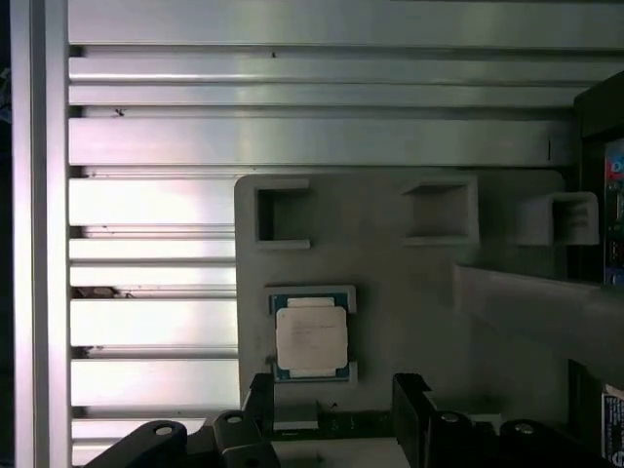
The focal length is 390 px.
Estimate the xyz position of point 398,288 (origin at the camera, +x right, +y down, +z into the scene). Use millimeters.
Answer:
(57, 31, 251)

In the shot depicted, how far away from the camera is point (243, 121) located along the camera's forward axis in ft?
0.83

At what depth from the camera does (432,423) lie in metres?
0.11

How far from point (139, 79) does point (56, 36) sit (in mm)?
61

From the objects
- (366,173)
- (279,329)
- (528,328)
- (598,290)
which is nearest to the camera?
(598,290)

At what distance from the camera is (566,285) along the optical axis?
0.15 metres

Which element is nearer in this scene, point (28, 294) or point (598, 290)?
point (598, 290)

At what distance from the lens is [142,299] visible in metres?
0.25

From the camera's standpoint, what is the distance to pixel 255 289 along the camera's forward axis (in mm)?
248

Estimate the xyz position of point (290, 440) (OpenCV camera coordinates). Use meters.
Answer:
(-0.012, 0.118, 0.225)

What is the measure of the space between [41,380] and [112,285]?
0.256ft

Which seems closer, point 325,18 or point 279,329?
point 279,329

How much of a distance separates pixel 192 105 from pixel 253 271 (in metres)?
0.12

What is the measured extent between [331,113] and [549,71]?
0.491 ft

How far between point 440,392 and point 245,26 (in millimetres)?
274

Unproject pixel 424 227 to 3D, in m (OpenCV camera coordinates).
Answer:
(0.074, -0.008, 0.250)

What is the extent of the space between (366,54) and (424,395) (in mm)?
216

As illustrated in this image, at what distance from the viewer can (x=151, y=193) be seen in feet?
0.83

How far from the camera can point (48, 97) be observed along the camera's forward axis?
0.824 feet

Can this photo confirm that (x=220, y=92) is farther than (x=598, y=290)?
Yes

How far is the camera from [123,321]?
25.4cm

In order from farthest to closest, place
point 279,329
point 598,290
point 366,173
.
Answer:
point 366,173
point 279,329
point 598,290

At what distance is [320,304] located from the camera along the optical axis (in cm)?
23.7
